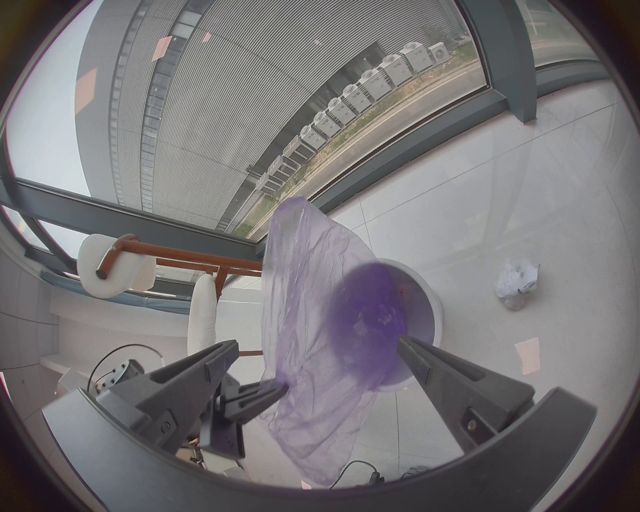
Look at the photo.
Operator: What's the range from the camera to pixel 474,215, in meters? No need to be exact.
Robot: The camera is 0.35 m from pixel 474,215.
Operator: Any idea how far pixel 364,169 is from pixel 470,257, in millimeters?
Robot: Approximately 454 mm.
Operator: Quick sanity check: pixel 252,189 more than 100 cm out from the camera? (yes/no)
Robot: No
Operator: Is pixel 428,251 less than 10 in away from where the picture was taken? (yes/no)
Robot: No
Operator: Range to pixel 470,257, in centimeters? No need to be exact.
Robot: Close to 35 cm.
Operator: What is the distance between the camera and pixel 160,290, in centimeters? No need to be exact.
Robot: It's 167 cm away.
